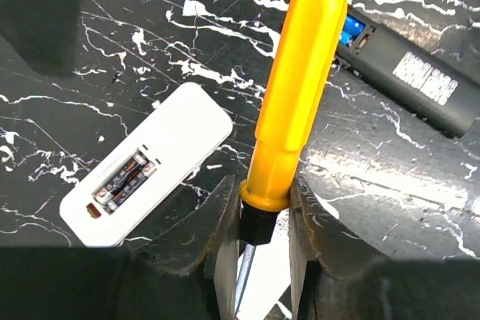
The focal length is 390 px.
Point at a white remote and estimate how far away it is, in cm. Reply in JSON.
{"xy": [188, 126], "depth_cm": 26.9}
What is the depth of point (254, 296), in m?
0.246
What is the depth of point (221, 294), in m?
0.080
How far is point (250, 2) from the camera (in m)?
0.299
